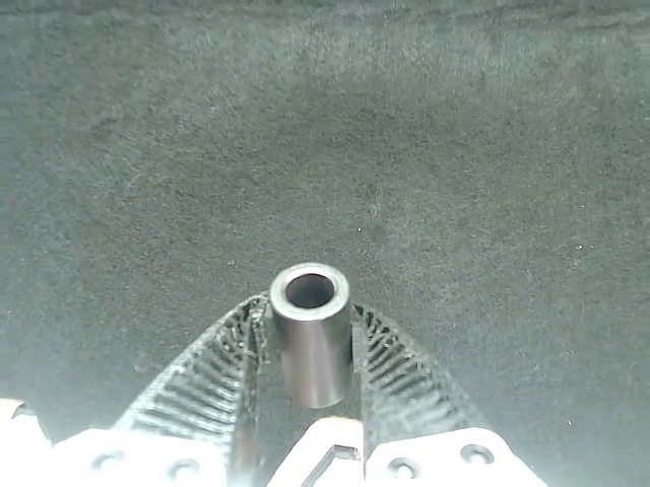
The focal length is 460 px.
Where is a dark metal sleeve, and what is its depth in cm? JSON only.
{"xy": [313, 350], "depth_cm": 11.7}
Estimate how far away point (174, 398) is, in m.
0.090
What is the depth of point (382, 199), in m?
0.236
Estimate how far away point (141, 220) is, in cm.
24.8
